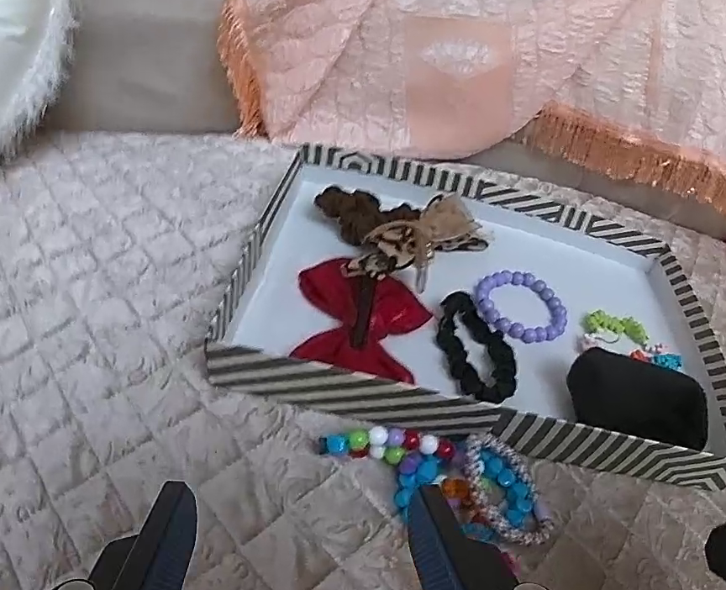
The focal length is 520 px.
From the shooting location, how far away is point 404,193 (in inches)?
16.62

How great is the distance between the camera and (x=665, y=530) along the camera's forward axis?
23.6 centimetres

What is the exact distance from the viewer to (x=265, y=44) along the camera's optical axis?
1.443 ft

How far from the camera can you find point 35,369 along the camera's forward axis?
24.7cm

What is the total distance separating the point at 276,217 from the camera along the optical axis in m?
0.349

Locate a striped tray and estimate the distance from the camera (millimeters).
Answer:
(357, 390), 240 millimeters

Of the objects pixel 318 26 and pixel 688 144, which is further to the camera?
pixel 688 144

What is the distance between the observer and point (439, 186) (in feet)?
1.357

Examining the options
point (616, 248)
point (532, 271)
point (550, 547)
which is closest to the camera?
point (550, 547)

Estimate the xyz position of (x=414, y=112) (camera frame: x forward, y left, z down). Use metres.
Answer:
(0.481, -0.053, -0.178)

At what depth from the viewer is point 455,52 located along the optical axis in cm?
44.4

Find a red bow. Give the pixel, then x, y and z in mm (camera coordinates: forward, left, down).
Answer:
[363,329], at (278, 0, 19)

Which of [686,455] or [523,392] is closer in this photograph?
[686,455]

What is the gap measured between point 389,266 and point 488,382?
89 mm

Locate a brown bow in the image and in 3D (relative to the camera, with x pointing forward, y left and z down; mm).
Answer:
(412, 226), at (316, -30, -42)

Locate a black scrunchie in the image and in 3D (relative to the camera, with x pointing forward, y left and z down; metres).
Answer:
[470,346], at (0.311, -0.066, 0.030)

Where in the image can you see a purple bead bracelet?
[523,306]

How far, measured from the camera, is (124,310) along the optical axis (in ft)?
0.958

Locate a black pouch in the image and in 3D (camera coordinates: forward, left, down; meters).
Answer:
(639, 405), at (0.258, -0.157, 0.055)

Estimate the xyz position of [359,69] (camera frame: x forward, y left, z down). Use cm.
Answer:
(46.9, -0.1, -21.9)

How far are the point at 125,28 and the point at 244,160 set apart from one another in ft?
0.695

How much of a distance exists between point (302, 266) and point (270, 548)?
18.9cm

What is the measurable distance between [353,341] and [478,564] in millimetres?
192
